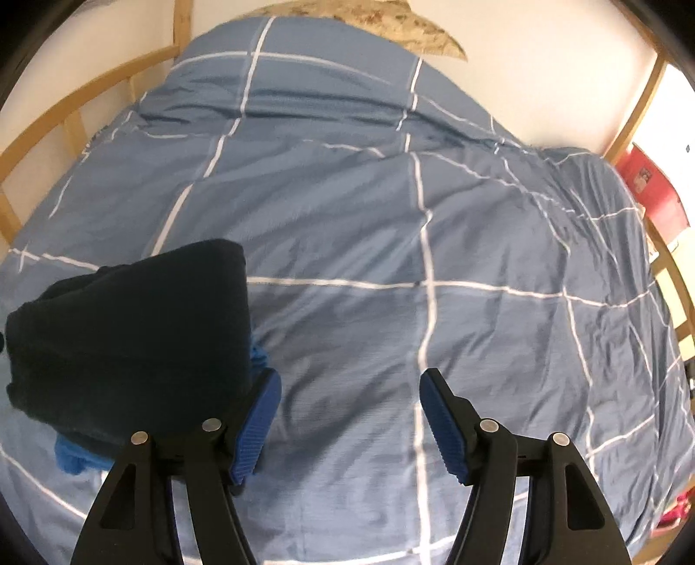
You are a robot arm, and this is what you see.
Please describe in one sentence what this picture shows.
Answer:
The picture shows two black grippers with blue pads above a bed covered in blue fabric with white lines, with dark folded fabric resting on top of something blue on the left.
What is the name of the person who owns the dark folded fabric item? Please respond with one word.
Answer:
Unknown
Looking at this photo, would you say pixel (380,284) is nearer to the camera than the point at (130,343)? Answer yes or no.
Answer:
No
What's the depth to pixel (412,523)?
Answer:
17.7 cm
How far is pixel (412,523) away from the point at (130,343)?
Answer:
26.7 cm
